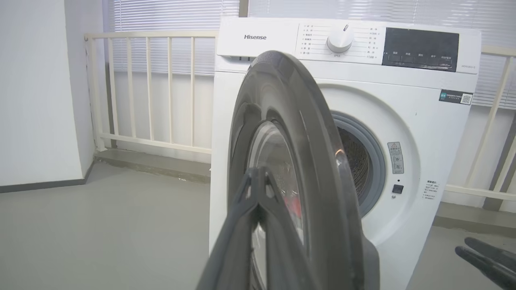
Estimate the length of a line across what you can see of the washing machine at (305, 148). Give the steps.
True size: about 59.6 cm
Endpoints: (212, 140), (453, 161)
Size in pixels = sqrt((453 - 212)^2 + (161 - 140)^2) = 242 px
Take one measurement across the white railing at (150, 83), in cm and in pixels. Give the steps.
True size: about 84.6 cm
Endpoints: (149, 144), (151, 31)
Size in pixels = sqrt((151 - 149)^2 + (144 - 31)^2) = 113 px
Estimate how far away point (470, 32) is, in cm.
37.6
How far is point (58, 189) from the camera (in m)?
1.271
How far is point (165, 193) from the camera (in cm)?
131.1
